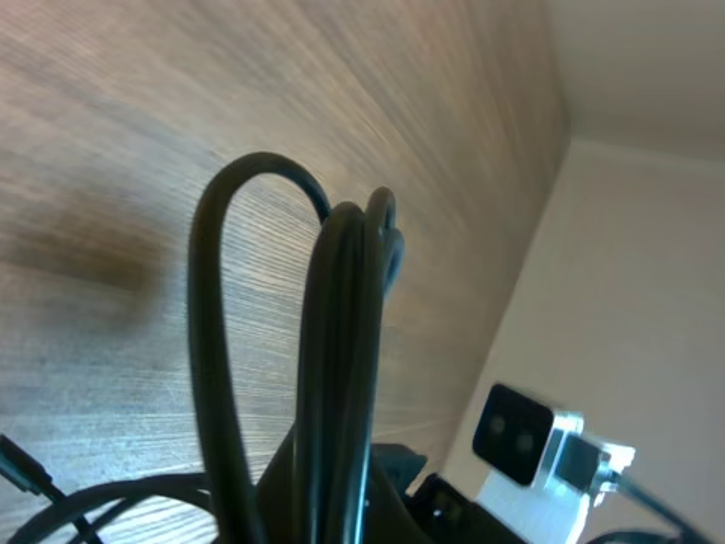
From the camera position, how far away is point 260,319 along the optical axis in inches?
12.37

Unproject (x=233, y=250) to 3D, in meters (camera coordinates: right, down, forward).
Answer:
(-0.074, -0.012, 0.274)

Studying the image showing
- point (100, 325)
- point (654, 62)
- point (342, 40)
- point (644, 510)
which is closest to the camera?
point (100, 325)

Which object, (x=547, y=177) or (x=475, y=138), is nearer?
(x=475, y=138)

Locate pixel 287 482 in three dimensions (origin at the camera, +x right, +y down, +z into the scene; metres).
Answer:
(-0.011, 0.030, 0.068)

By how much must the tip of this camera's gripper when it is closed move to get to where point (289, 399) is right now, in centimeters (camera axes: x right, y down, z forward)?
(-4.9, 6.4, 27.7)

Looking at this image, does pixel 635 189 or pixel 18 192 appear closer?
pixel 18 192

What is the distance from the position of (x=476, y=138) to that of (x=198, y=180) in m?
0.347

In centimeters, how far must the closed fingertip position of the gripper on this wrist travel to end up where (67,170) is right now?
16.1

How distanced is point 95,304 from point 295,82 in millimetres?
160

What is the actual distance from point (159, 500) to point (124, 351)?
0.366 feet

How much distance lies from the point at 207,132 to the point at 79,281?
3.64 inches

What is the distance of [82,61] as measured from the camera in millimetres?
179

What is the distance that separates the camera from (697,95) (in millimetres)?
629

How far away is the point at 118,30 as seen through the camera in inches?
7.36

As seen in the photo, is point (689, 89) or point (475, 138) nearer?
point (475, 138)

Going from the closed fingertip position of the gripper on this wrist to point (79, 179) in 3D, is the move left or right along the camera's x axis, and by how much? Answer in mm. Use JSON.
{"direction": "left", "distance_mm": 108}

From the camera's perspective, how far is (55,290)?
0.643 ft

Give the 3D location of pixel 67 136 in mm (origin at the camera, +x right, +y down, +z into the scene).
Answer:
(-115, -53, 182)

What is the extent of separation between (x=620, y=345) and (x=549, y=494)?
590mm

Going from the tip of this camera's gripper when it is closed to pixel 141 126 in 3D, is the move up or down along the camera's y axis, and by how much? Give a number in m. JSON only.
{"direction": "up", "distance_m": 0.097}

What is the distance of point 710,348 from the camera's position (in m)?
0.703

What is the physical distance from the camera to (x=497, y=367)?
32.32 inches

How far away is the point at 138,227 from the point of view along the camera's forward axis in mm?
220

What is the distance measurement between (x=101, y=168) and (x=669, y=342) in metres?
0.773

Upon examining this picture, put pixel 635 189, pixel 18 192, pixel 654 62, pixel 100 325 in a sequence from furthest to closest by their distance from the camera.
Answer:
pixel 635 189 → pixel 654 62 → pixel 100 325 → pixel 18 192

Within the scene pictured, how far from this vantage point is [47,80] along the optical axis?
0.560ft
